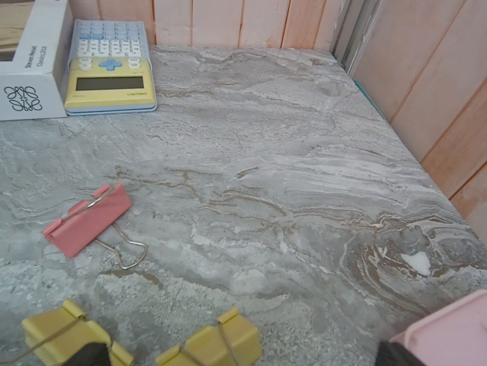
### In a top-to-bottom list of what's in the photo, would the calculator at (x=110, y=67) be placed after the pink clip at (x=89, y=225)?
no

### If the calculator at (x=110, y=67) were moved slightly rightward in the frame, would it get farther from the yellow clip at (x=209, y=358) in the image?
no

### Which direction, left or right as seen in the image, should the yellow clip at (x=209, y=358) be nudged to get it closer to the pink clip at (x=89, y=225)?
left

